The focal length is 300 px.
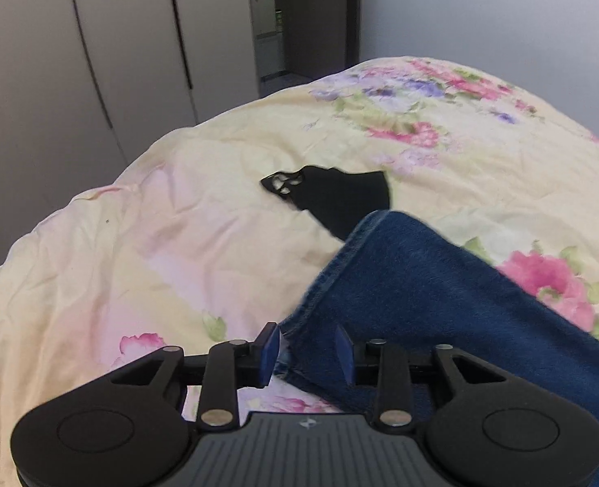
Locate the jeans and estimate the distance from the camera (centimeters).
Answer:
[448,310], 21.7 centimeters

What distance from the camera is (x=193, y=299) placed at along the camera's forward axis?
24.6 cm

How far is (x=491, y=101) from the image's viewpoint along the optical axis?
553 mm

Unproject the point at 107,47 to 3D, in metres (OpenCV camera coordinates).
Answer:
(-0.792, -0.817, 0.860)

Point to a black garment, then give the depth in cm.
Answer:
(338, 196), 33.2 cm

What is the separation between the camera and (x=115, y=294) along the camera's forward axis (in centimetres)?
24.4

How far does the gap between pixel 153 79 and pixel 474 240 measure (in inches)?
54.97

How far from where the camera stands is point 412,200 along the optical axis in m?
0.330

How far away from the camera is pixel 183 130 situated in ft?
1.450

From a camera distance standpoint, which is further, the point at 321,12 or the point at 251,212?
the point at 321,12

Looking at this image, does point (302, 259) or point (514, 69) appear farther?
point (514, 69)

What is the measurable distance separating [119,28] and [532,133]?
4.748 feet

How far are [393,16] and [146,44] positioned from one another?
5.246 feet

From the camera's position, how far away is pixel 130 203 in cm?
32.8

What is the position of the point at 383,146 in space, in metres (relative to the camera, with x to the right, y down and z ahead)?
(0.115, -0.136, 0.394)

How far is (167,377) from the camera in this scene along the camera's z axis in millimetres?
75

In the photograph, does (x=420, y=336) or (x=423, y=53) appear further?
(x=423, y=53)

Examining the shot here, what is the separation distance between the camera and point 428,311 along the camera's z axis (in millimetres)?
219

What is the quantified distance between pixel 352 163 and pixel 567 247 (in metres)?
0.309
